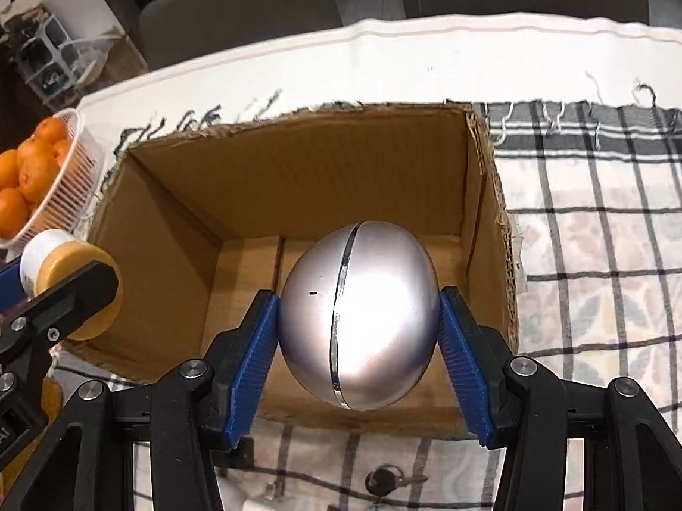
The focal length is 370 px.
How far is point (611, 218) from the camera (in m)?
0.27
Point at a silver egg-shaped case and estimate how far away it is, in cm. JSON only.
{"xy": [359, 314], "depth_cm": 9.9}
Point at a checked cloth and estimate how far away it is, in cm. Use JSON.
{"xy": [648, 269], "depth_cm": 24.1}
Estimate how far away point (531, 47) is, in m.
0.40
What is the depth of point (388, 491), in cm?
20.3
